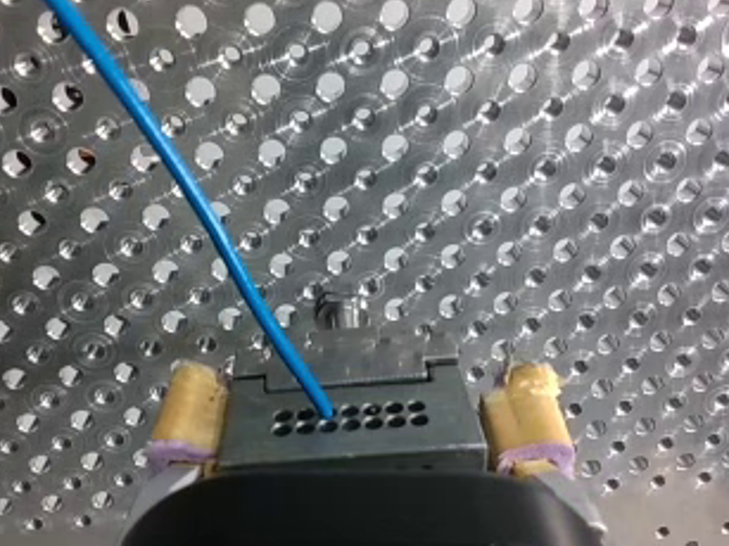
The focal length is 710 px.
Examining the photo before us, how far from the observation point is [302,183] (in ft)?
0.774

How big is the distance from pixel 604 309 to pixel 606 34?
0.098 m

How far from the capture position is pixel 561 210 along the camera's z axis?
24.6cm

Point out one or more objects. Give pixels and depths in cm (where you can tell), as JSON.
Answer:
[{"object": "perforated tabletop", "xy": [654, 221], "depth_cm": 25.1}, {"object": "dark connector", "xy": [347, 423]}, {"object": "blue cable", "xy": [184, 188]}, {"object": "small round fitting", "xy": [343, 309], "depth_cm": 24.7}]

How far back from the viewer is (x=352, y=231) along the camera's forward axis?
0.800ft

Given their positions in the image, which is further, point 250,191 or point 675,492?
point 675,492

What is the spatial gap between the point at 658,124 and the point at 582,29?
0.042m

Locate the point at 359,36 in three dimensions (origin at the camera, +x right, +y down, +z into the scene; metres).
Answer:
(-0.001, -0.071, 0.216)

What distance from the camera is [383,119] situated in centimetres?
22.8

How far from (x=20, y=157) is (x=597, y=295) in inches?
7.95

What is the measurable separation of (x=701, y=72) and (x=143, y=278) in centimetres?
19.4

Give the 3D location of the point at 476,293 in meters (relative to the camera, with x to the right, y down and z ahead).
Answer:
(0.040, 0.007, 0.258)

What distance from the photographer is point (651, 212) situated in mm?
249

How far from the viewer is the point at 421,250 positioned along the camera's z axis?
249mm

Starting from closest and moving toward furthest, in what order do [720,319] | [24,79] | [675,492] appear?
[24,79] < [720,319] < [675,492]

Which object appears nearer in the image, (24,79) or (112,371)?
(24,79)

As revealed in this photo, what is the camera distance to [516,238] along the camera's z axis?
25.0 centimetres

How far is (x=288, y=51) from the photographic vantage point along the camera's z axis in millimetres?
217
